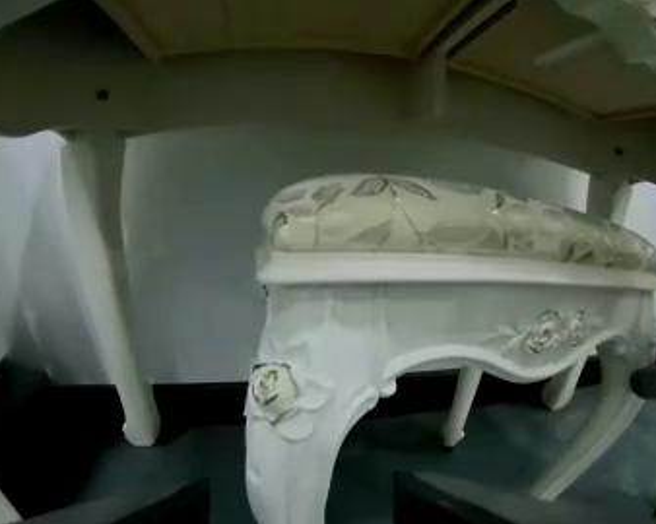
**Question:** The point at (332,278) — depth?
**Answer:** About 11.1 centimetres.

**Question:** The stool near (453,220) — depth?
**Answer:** About 12.3 centimetres.

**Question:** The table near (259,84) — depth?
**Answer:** About 35.2 centimetres.

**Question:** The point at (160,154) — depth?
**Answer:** About 41.4 centimetres.

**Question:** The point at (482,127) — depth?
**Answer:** About 39.7 centimetres.

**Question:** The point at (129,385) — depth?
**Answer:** About 39.2 centimetres.

